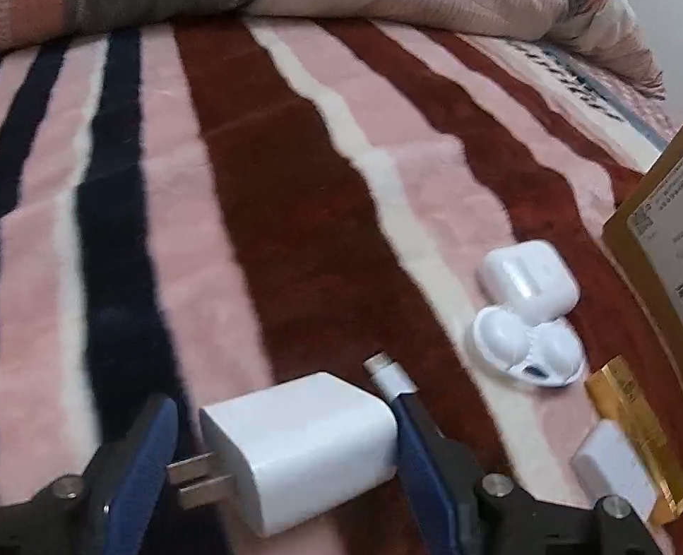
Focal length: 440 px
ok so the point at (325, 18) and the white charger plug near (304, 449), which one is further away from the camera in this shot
the point at (325, 18)
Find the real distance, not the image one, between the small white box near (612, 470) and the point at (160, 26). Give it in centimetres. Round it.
49cm
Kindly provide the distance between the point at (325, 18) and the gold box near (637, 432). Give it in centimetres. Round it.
47cm
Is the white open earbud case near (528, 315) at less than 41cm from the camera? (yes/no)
yes
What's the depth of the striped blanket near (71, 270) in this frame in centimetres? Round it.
15cm
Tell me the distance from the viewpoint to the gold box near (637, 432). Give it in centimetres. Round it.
16cm
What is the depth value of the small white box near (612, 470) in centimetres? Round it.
14cm
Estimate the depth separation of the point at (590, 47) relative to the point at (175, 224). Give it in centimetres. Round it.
49cm
